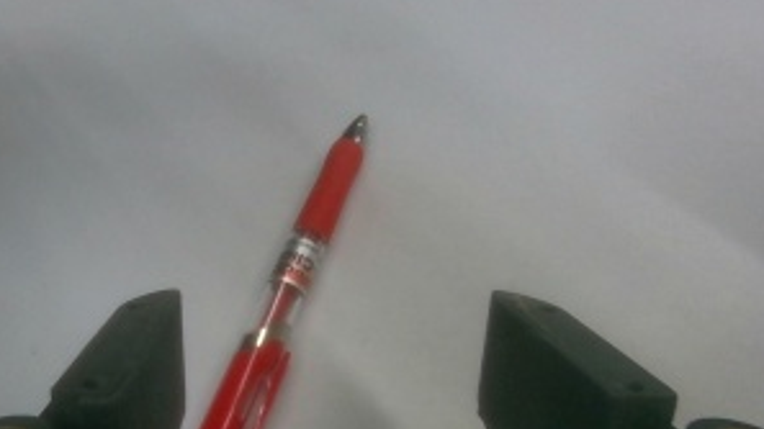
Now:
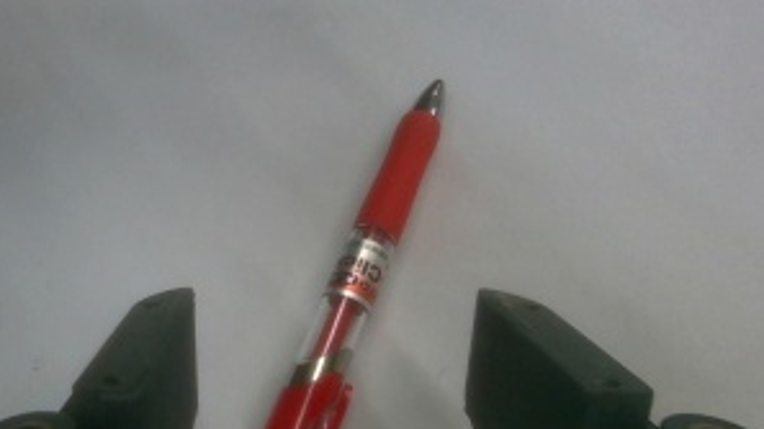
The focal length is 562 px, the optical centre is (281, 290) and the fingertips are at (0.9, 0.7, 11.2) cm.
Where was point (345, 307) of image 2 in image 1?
[284, 291]
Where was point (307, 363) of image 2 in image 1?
[252, 333]
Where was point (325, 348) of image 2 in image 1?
[267, 321]
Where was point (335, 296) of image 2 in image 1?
[276, 282]
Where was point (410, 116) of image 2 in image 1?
[339, 143]
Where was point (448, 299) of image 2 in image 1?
[374, 289]
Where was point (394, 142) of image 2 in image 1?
[326, 163]
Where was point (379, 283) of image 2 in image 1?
[312, 273]
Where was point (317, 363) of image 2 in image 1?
[261, 332]
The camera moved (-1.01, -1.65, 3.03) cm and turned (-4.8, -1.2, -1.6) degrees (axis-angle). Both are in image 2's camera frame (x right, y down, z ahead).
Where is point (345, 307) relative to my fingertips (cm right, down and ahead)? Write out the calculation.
Same point in image 1: (284, 291)
Lens distortion: small
Without the rotation = (284, 291) rotated by (4.8, 1.2, 1.6) degrees = (296, 244)
Parallax in y = 244 - 307 = -63 px
Pixels from centre = 244 - 290 = -46 px
Depth = (focal length · move down - pixels from centre · move ahead) / parallax = (562 · (-1.65) - (-46) · 3.03) / (-63) = (-927.3 - (-139.38)) / (-63) = -787.92 / (-63) = 12.5 cm
Right of the camera = (x - centre x) · depth / focal length = (345 - 281) · 12.5 / 562 = 1.4 cm
Down from the camera = (y - centre y) · depth / focal length = (307 - 290) · 12.5 / 562 = 0.4 cm
Offset = (right, down, depth) - fingertips = (1.4, 0.4, 12.5) - (0.9, 0.7, 11.2) = (0.5, -0.3, 1.3) cm
If I closed now, would that point be between the fingertips? maybe
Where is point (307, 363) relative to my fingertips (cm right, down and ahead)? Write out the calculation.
Same point in image 1: (252, 333)
Lens distortion: small
Without the rotation = (252, 333) rotated by (4.8, 1.2, 1.6) degrees = (263, 285)
Parallax in y = 285 - 363 = -78 px
Pixels from centre = 285 - 290 = -5 px
Depth = (focal length · move down - pixels from centre · move ahead) / parallax = (562 · (-1.65) - (-5) · 3.03) / (-78) = (-927.3 - (-15.15)) / (-78) = -912.15 / (-78) = 11.7 cm
Right of the camera = (x - centre x) · depth / focal length = (307 - 281) · 11.7 / 562 = 0.5 cm
Down from the camera = (y - centre y) · depth / focal length = (363 - 290) · 11.7 / 562 = 1.5 cm
Offset = (right, down, depth) - fingertips = (0.5, 1.5, 11.7) - (0.9, 0.7, 11.2) = (-0.4, 0.8, 0.5) cm
If I closed now, would that point be between the fingertips? yes
